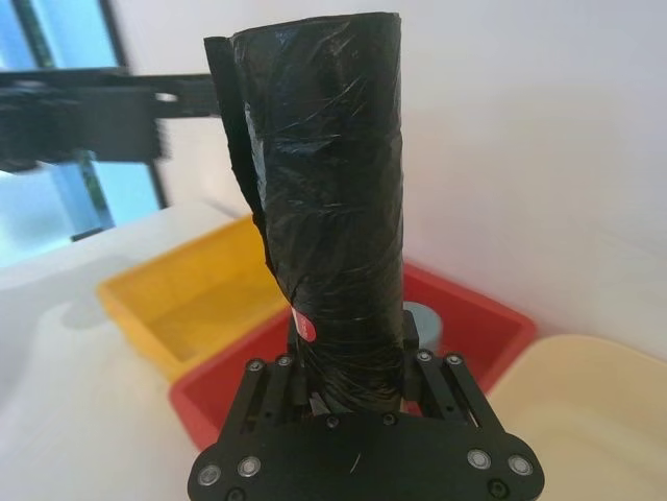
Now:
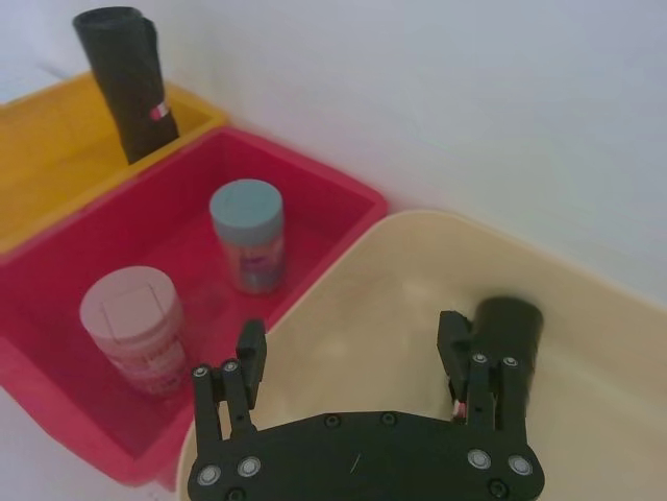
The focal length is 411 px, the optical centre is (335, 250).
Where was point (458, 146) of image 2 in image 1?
[606, 275]
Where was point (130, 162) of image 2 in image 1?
hidden
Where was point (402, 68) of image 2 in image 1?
[547, 209]
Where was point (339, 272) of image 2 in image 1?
[502, 393]
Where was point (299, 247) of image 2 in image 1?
hidden
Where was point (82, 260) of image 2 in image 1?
hidden
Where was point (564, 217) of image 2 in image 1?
out of view
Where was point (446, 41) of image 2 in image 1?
[592, 188]
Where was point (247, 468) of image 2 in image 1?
on the gripper
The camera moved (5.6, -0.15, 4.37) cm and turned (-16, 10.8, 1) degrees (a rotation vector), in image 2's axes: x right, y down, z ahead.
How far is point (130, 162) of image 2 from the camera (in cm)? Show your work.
In image 1: hidden, so can't triangulate
Depth by eye ≈ 36.2 cm
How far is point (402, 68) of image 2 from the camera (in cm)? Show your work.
In image 1: (547, 209)
Lens distortion: small
Corrected for the turn = (547, 209) rotated by (16, -10.8, -1) degrees = (465, 91)
Shift in x = 465 − 402 = 63 px
Pixels from centre = 465 − 335 = 130 px
Depth = (focal length × move right − pixels from centre × move ahead) / shift = (411 × 5.6 − 130 × 4.37) / 63 = (2301.6 − 568.1) / 63 = 1733.5 / 63 = 27.5 cm
